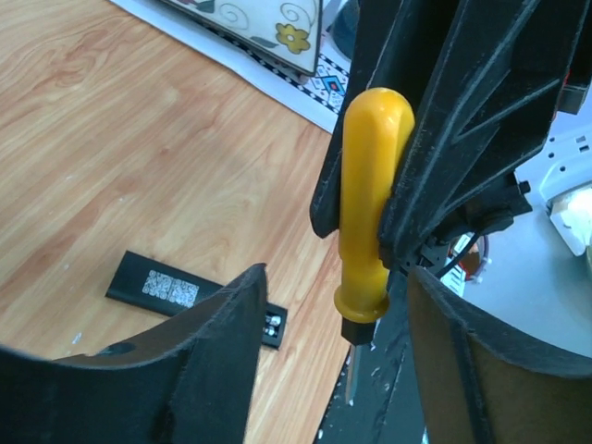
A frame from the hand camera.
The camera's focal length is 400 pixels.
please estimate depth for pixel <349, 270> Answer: It's roughly 11.9 centimeters from the lens.
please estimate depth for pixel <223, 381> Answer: It's roughly 9.3 centimeters from the lens.
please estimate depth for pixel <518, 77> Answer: It's roughly 11.8 centimeters from the lens.
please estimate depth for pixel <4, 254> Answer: It's roughly 30.2 centimeters from the lens.
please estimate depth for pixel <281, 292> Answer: It's roughly 39.5 centimeters from the lens.
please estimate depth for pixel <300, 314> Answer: It's roughly 39.6 centimeters from the lens.
